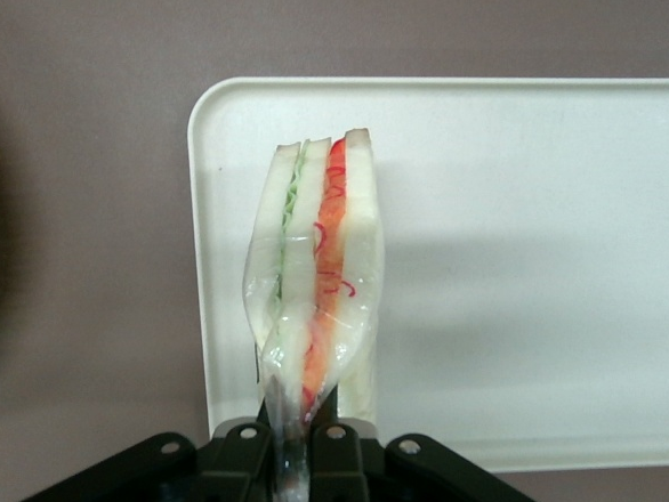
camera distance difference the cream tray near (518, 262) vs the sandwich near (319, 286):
14.1 centimetres
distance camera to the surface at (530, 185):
28.6 centimetres
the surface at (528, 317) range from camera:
30.2 centimetres
